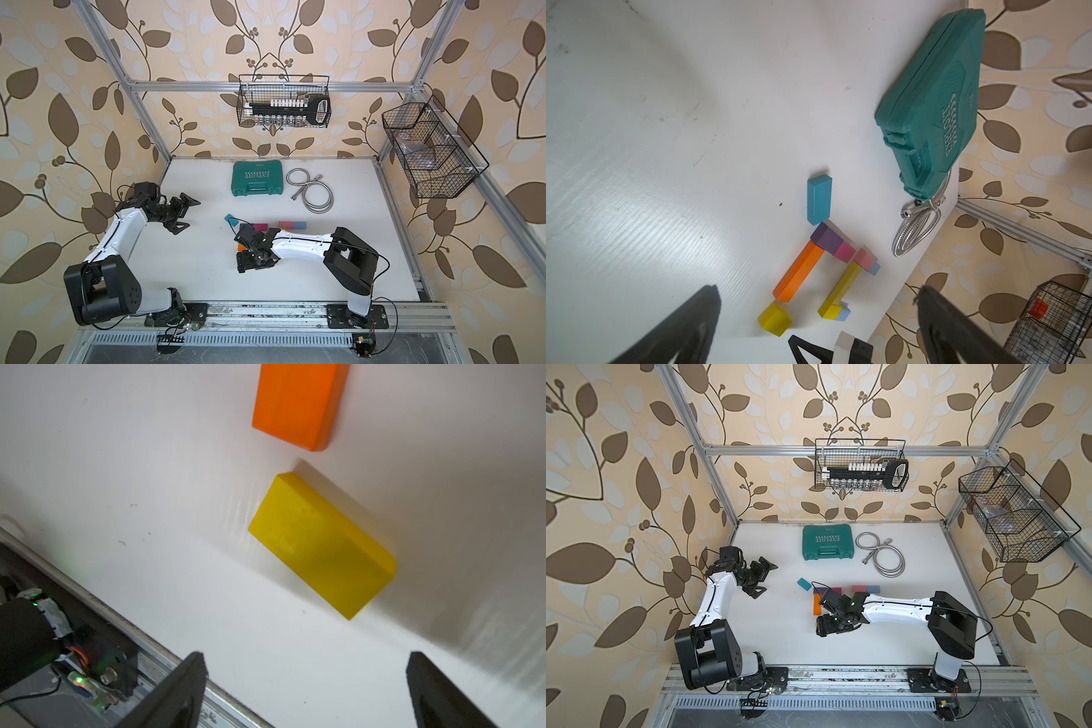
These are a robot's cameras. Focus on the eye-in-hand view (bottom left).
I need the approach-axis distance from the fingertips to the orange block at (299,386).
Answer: 1.4 inches
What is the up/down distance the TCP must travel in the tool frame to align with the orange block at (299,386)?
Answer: up: 3.7 inches
